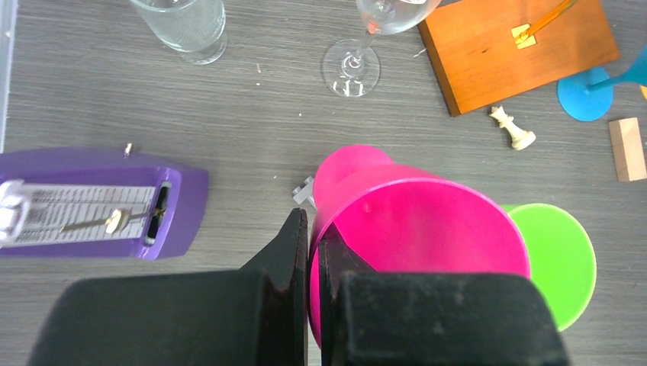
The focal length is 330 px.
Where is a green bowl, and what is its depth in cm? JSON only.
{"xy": [555, 238], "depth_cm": 22.3}
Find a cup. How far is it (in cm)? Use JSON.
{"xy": [185, 22], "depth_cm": 25.5}
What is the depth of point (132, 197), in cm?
24.2
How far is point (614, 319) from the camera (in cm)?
39.7
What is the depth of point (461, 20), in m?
0.362
